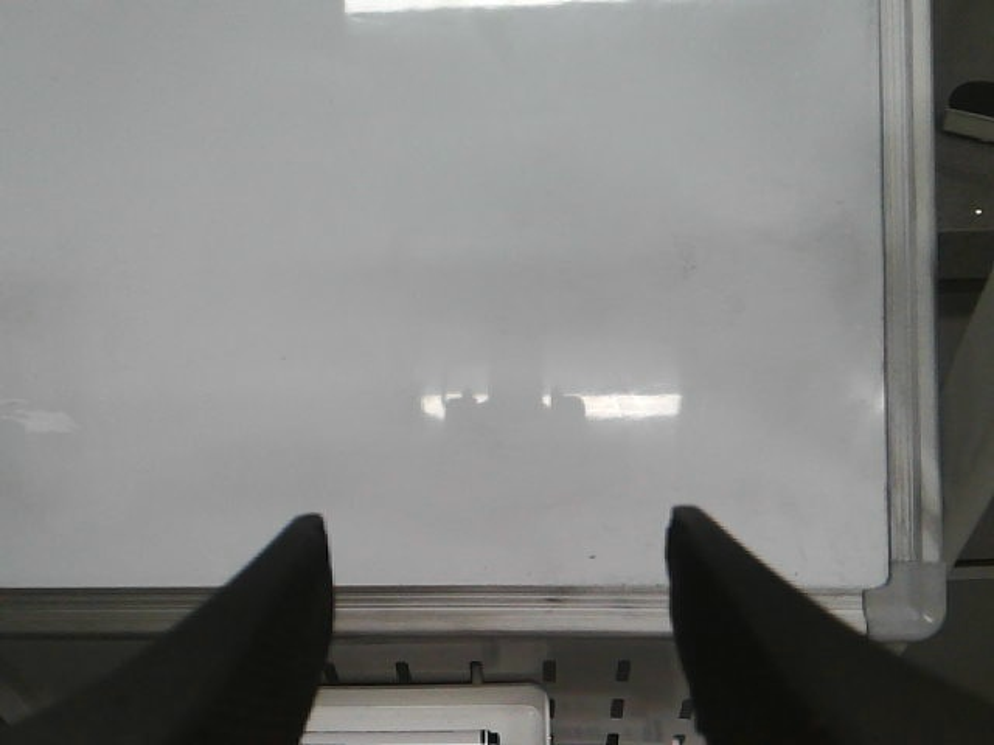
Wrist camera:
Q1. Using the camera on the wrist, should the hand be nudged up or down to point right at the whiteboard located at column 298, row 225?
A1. up

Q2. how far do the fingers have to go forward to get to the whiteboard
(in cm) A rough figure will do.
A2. 21 cm

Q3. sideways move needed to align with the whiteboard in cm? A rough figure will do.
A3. 8 cm left

